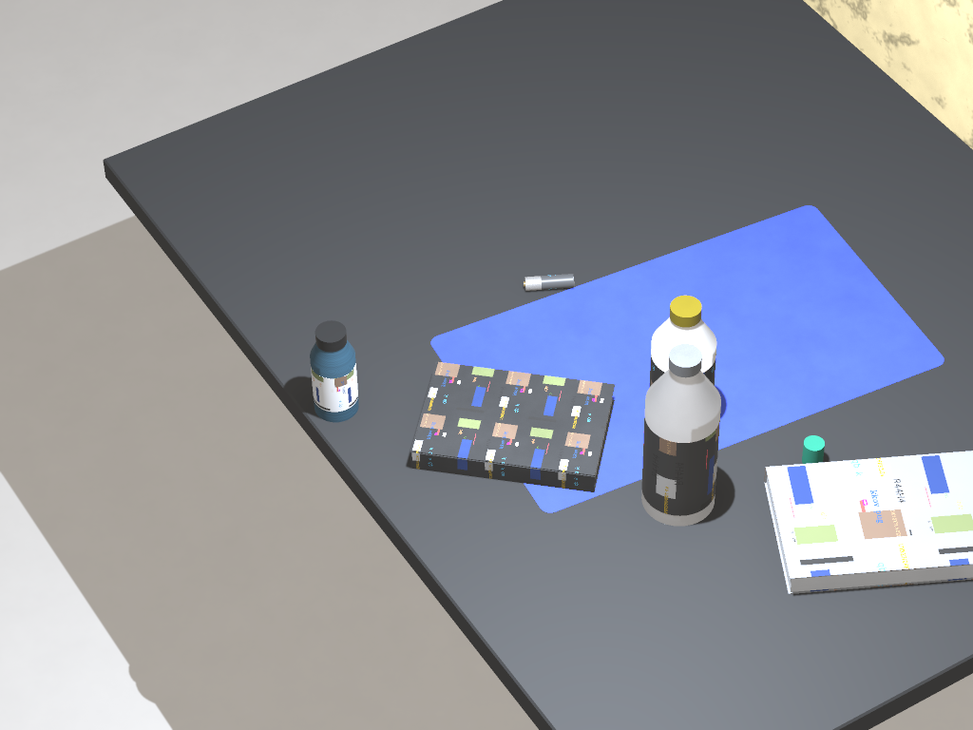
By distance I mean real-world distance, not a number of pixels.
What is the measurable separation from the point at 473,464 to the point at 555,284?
267 millimetres

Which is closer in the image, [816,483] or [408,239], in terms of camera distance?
[816,483]

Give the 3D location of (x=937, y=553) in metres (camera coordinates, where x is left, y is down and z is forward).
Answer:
(-0.417, 0.174, 2.516)

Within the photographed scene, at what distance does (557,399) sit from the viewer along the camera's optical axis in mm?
2659

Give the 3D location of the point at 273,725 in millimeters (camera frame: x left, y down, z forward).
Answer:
(251, 425, 3208)

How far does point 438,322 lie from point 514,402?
15.7cm

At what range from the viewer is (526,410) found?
265.0 cm

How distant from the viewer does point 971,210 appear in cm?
287.4

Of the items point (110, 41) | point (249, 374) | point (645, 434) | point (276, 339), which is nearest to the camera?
point (645, 434)

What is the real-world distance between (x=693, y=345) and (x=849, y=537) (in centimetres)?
24.2

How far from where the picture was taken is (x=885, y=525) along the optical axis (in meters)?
2.541

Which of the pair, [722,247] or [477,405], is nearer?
[477,405]

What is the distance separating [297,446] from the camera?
3.519m

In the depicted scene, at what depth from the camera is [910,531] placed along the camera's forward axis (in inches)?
99.80

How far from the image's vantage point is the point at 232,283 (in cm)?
281.4

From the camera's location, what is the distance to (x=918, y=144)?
9.671 ft

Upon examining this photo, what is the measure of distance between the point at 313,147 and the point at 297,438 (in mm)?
660

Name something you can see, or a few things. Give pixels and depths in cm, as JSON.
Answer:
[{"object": "cylinder", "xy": [812, 450], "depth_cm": 260.5}]
